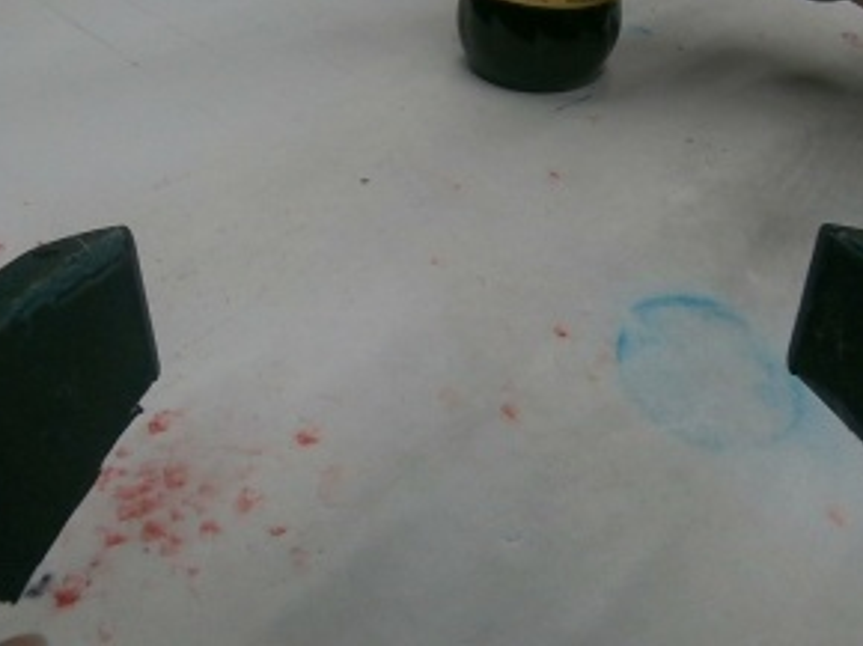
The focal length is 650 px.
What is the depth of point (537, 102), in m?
0.314
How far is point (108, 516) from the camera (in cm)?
15.3
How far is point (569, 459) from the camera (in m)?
0.184
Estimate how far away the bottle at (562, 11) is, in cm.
30.7
